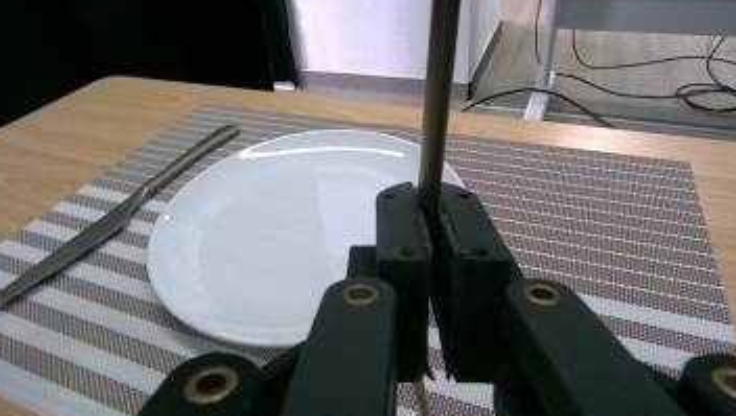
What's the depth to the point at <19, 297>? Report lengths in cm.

28.1

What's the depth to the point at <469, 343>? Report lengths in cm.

7.8

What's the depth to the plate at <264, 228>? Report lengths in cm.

30.4

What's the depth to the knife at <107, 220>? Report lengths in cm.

32.6

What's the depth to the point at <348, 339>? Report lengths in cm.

6.2

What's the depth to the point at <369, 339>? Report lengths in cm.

6.2

